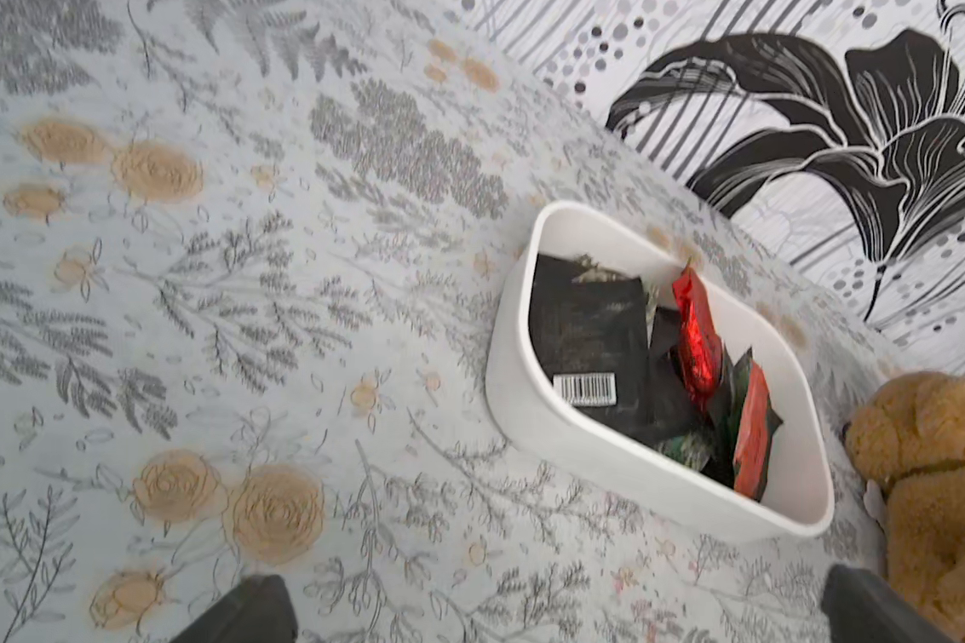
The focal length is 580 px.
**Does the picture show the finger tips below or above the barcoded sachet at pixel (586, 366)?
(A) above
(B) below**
B

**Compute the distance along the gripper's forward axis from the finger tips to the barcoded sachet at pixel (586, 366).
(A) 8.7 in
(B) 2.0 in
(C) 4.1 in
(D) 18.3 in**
A

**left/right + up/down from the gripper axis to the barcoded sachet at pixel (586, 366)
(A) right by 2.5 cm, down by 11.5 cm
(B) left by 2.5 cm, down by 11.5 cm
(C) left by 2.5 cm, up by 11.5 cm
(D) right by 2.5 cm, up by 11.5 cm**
A

